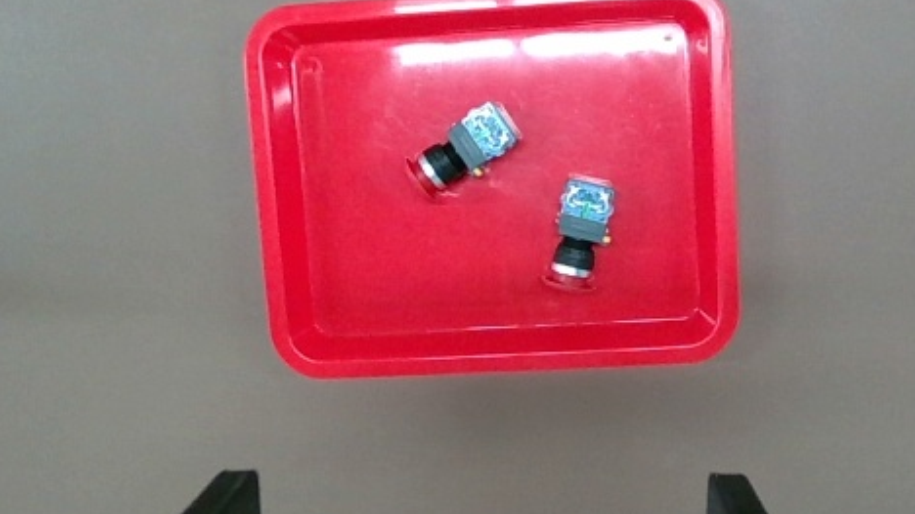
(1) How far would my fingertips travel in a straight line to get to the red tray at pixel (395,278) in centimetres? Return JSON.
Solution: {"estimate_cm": 40.8}
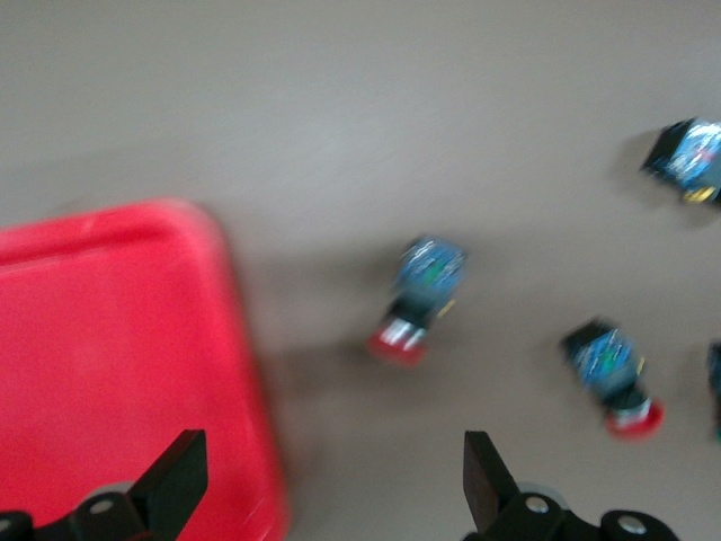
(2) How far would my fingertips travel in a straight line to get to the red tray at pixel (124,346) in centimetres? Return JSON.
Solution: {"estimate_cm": 21.6}
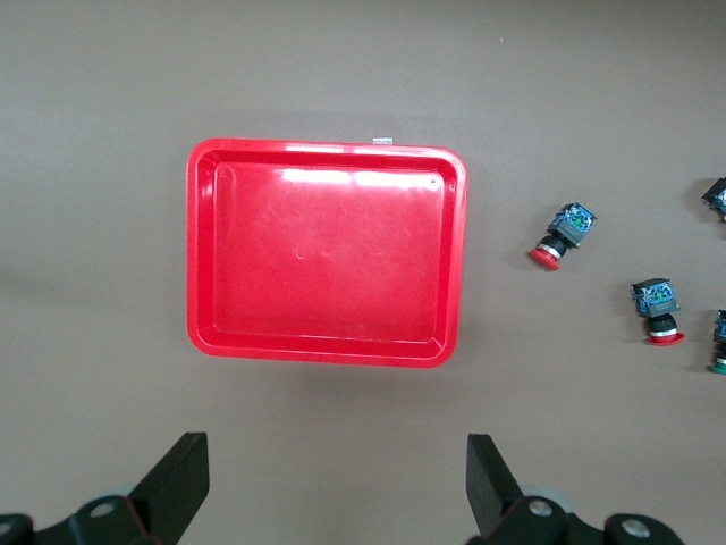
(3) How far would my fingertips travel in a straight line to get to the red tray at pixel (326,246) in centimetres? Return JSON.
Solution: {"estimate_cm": 40.1}
